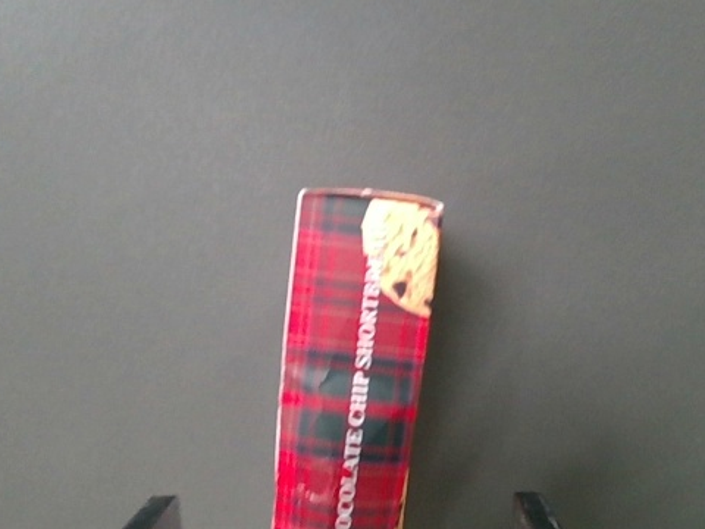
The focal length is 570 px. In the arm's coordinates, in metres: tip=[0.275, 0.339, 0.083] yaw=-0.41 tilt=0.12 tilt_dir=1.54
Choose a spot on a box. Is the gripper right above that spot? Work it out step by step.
Box: at (354, 423)
Going straight down, the gripper lands at: (342, 495)
Error right in the picture ≈ 0.004 m
Error up in the picture ≈ 0.021 m
Picture right, in the arm's axes = (cos(yaw), sin(yaw)) = (cos(-0.41), sin(-0.41)) = (0.917, -0.399)
Picture up, in the arm's axes = (-sin(yaw), cos(yaw)) = (0.399, 0.917)
Move = error right × picture right + error up × picture up = 0.004 × (0.917, -0.399) + 0.021 × (0.399, 0.917) = (0.012, 0.018) m
Target = tip + move = (0.275, 0.339) + (0.012, 0.018) = (0.287, 0.357) m
Length of the move = √(0.012² + 0.018²) = 0.022 m
Lined up (within 0.02 m)? 0.022 ≥ 0.02, so no
